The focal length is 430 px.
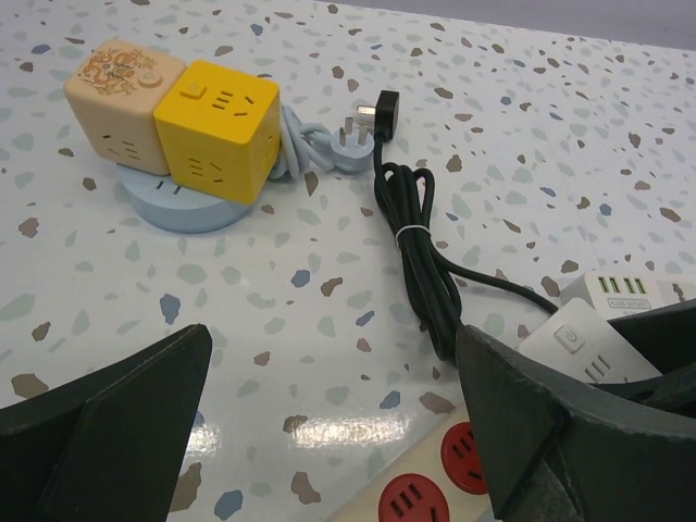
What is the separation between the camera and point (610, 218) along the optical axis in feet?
1.275

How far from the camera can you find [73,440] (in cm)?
7.5

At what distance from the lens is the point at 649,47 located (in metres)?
0.574

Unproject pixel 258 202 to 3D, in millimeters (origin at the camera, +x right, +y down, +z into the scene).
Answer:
(-75, -48, 331)

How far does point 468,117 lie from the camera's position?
42.9 cm

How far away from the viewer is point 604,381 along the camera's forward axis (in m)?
0.198

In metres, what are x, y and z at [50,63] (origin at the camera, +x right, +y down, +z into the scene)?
(-0.270, -0.178, 0.372)

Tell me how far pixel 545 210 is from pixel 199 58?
1.173ft

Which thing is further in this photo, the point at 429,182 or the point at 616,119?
the point at 616,119

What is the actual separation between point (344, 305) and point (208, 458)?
126 millimetres

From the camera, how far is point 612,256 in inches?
14.34

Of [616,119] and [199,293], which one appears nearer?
[199,293]

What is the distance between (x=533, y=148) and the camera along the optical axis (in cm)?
42.2

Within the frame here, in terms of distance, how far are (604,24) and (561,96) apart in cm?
20.7

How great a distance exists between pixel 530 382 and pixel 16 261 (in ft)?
1.046

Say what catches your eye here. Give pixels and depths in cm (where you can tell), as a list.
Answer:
- coiled black cord [413, 233]
- black plug [383, 107]: 36.3 cm
- strip [424, 501]: 21.3 cm

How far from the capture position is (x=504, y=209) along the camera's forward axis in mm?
372

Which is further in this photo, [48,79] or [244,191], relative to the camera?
[48,79]
